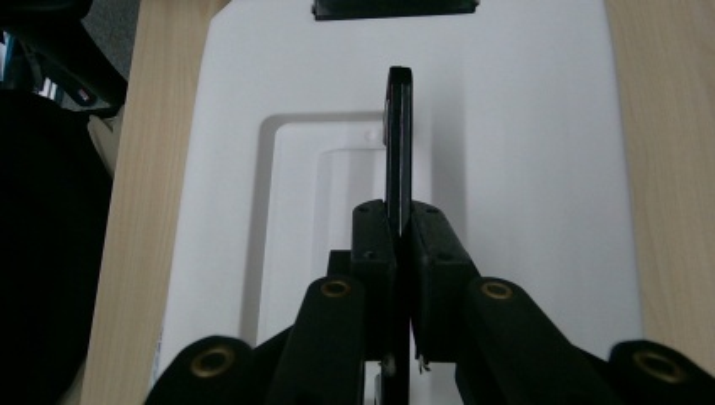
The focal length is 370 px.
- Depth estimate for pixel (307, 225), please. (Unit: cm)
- Roughly 14.8cm.
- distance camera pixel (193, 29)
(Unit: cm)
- That's 34.5cm.
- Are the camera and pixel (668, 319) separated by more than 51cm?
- No
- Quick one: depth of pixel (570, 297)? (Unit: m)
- Its depth is about 0.106m.
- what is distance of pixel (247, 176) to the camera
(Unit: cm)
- Approximately 15.3cm.
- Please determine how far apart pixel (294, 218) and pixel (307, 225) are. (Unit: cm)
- I get 0.6cm.
